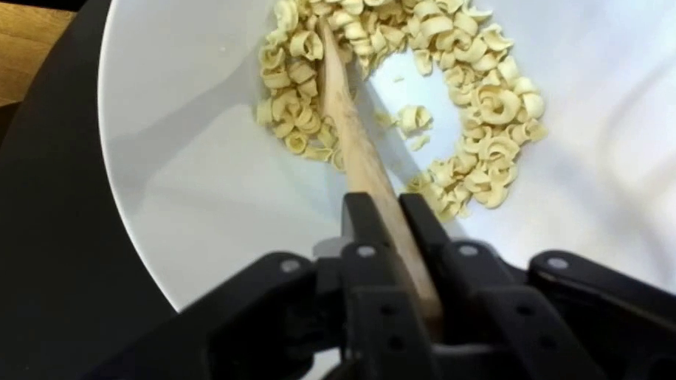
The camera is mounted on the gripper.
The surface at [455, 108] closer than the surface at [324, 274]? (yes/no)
no
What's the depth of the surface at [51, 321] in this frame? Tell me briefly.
49.0 centimetres or so.
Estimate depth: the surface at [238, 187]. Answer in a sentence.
The depth is 35.7 centimetres.
